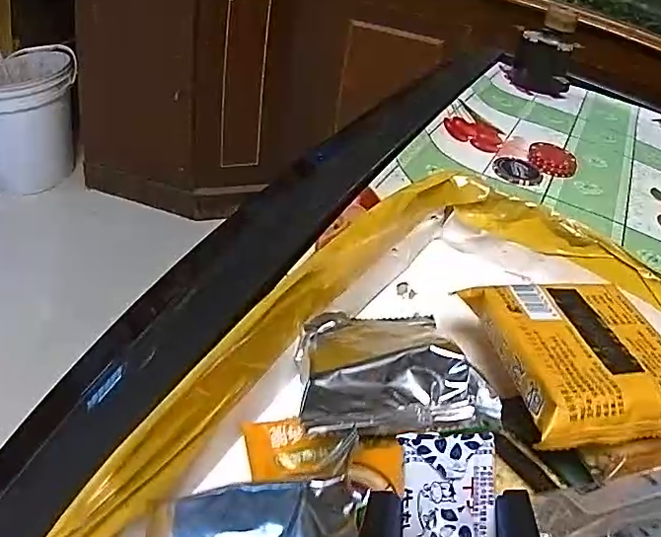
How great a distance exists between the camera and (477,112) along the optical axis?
0.51m

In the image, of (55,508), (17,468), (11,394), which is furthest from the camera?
(11,394)

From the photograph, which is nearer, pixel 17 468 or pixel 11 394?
pixel 17 468

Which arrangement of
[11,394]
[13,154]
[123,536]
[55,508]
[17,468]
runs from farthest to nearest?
[13,154] → [11,394] → [17,468] → [55,508] → [123,536]

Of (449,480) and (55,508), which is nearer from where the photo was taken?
(449,480)

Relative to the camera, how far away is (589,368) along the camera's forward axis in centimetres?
19.4

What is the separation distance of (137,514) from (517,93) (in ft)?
1.75

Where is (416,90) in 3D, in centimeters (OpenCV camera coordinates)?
(7.1, -15.8, 51.9)

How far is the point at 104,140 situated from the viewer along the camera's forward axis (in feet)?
5.39

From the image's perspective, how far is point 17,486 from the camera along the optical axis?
0.20m

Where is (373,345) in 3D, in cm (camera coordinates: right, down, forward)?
(1.5, 2.7, 21.3)

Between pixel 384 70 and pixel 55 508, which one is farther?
pixel 384 70

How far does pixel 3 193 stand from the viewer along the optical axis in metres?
1.74

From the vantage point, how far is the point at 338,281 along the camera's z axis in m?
0.26

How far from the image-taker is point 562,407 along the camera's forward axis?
0.18m

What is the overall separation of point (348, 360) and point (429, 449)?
0.248ft

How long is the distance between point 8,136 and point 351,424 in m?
1.80

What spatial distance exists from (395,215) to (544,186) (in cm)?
19.2

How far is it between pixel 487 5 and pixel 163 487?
1.26m

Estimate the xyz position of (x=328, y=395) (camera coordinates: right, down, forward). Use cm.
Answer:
(-0.1, 3.9, 18.7)

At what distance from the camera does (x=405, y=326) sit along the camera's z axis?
0.24m

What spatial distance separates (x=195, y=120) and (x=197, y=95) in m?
0.07

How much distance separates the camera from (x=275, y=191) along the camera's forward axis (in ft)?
1.20
